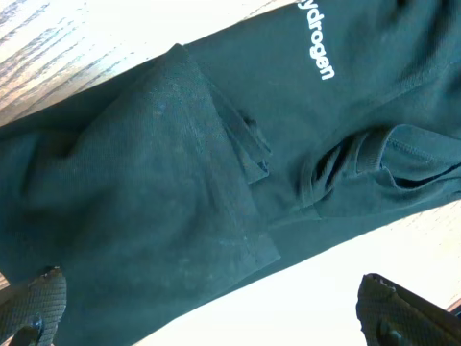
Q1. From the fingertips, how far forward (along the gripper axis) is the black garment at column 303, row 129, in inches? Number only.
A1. 6.4

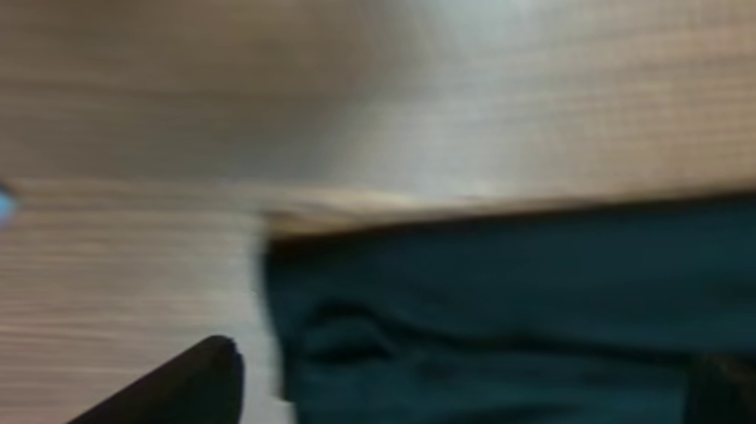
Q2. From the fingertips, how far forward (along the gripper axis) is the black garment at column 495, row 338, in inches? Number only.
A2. 6.3

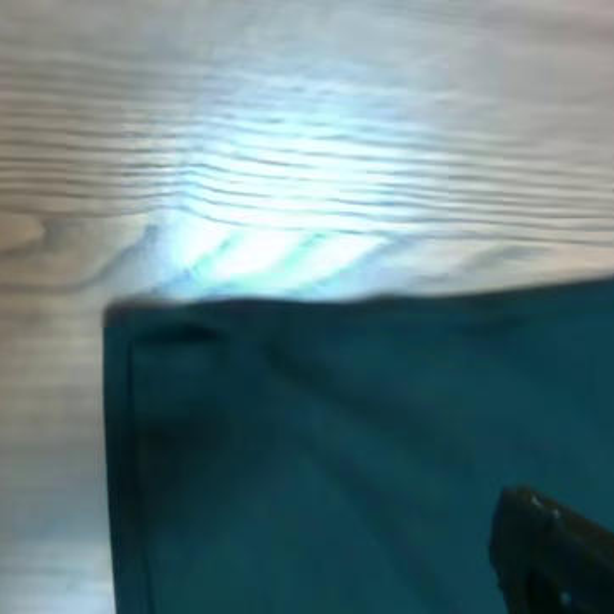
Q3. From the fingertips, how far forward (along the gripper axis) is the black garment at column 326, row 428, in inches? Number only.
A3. 4.2

